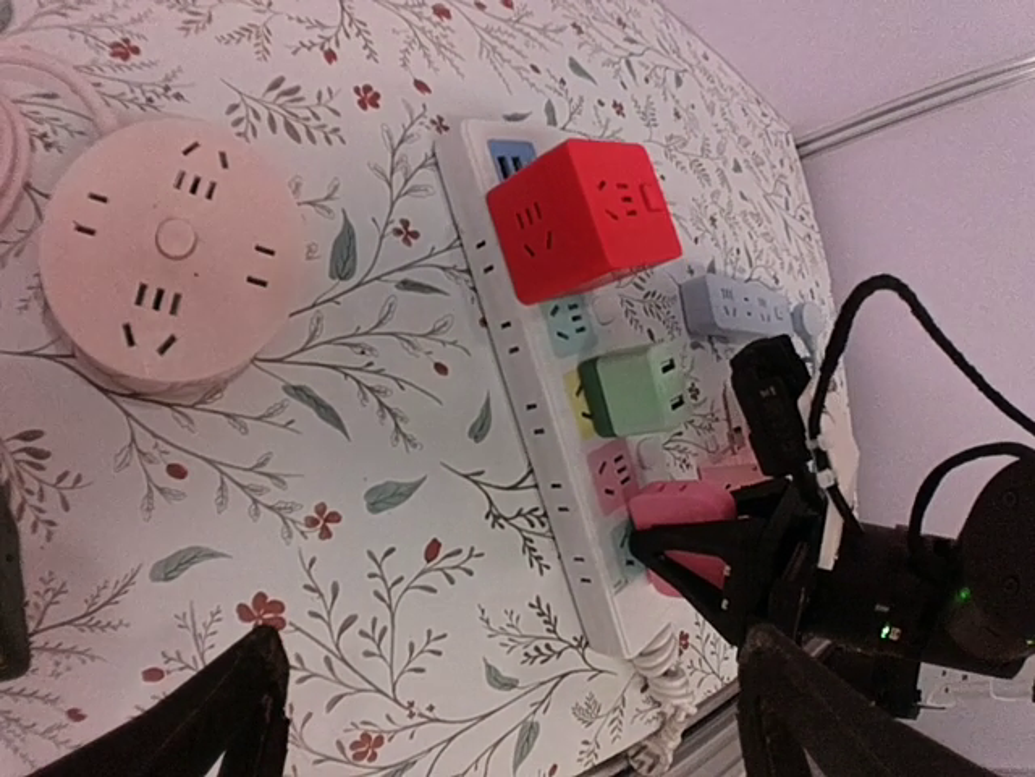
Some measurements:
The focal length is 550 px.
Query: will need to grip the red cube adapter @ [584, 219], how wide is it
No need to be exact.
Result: Around 8 centimetres, I'd say.
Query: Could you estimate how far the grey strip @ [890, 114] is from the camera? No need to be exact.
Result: Roughly 67 centimetres from the viewpoint.
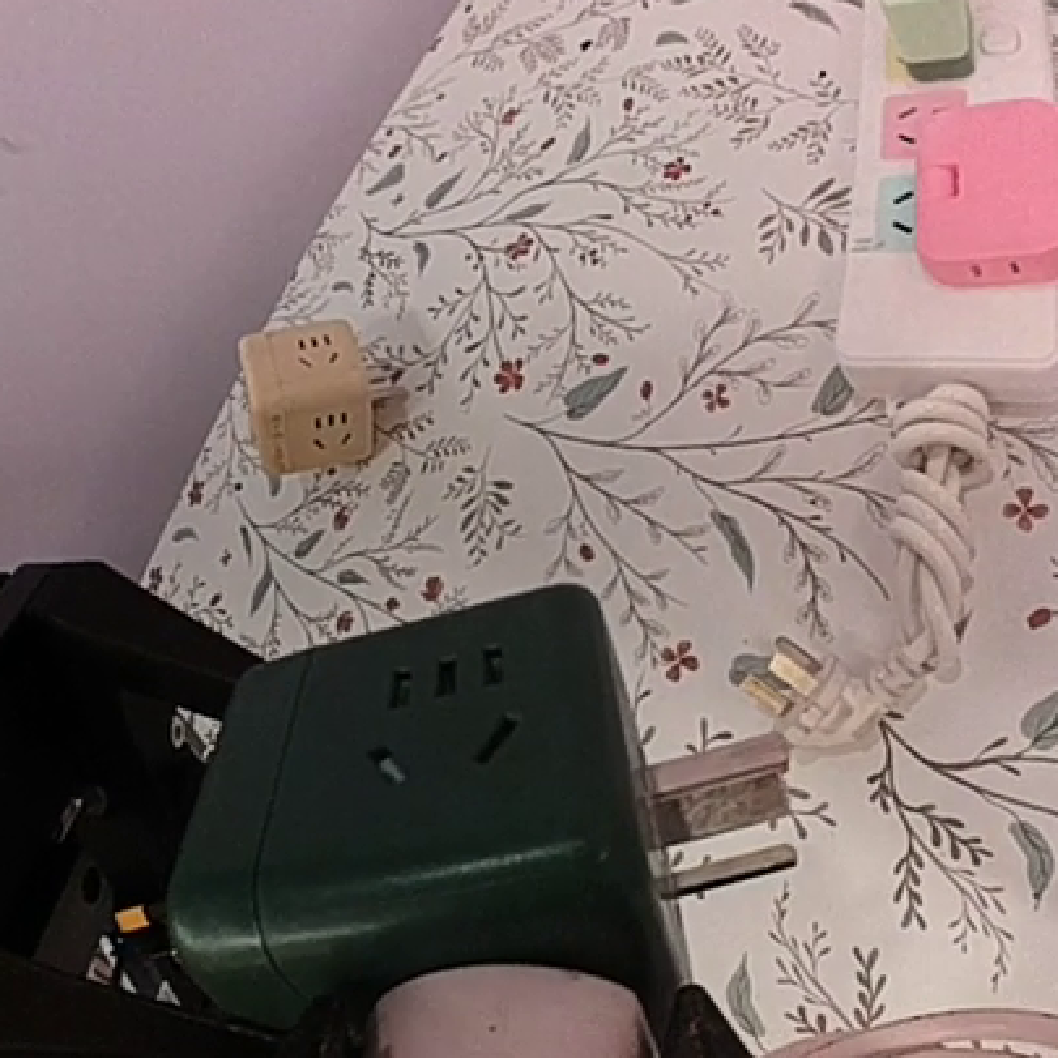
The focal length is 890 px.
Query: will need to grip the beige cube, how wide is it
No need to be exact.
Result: Around 6 centimetres, I'd say.
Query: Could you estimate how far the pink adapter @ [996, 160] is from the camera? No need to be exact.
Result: Roughly 23 centimetres from the viewpoint.
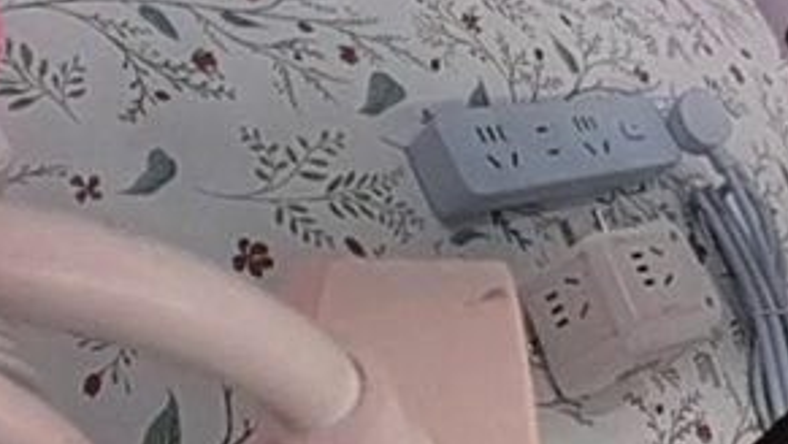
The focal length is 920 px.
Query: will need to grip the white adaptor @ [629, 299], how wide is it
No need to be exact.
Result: Around 6 centimetres, I'd say.
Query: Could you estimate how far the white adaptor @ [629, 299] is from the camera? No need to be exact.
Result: Roughly 37 centimetres from the viewpoint.
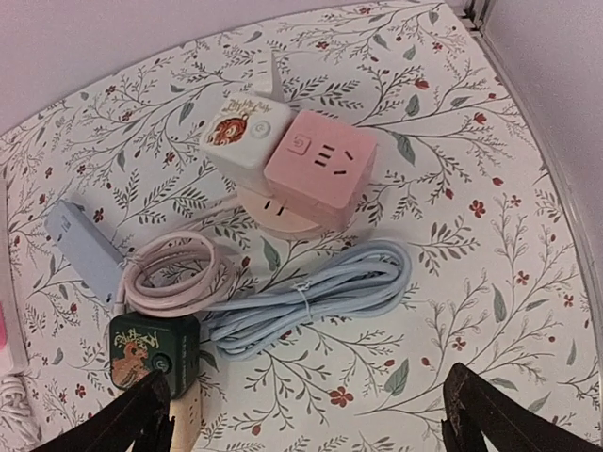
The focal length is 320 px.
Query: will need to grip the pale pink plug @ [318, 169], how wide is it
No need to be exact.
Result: Around 6 centimetres, I'd say.
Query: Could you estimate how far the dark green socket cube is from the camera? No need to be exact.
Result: Roughly 19 centimetres from the viewpoint.
